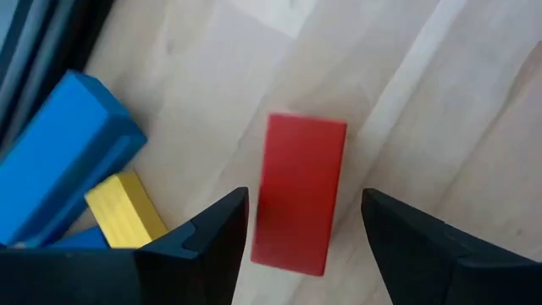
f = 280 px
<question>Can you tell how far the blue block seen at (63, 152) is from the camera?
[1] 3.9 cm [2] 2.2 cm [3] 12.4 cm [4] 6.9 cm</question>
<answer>[3]</answer>
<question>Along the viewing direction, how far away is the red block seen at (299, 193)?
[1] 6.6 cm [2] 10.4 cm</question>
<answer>[2]</answer>
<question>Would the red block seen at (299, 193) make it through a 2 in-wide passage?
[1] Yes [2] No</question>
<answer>[1]</answer>
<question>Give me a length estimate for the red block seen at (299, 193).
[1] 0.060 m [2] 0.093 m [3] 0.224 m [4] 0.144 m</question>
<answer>[1]</answer>
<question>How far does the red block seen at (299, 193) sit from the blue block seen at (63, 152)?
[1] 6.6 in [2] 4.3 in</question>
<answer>[2]</answer>
